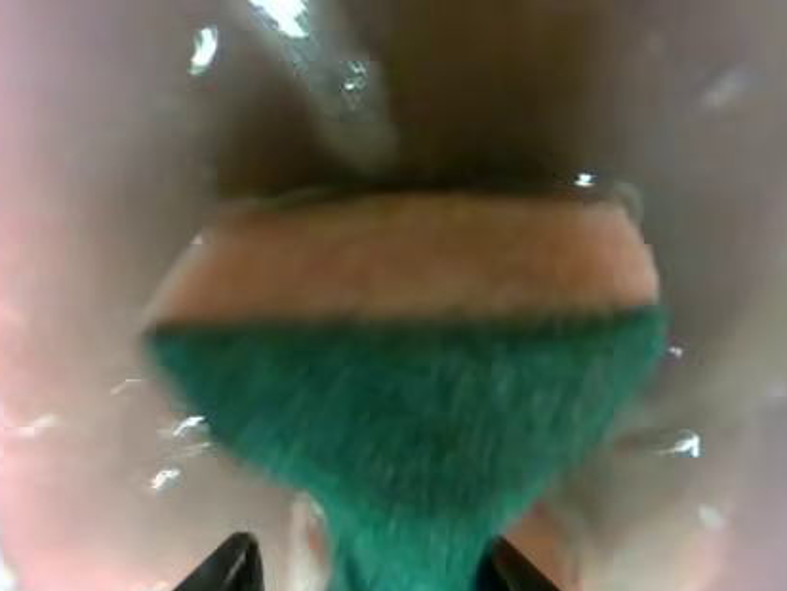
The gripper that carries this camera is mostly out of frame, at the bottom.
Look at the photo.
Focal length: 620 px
(1) how much left or right till im lined up with the sponge
Solution: Right: 0.2 inches.
(2) Does the hand have to go higher or lower in its camera image to point at the sponge?
Solution: Up.
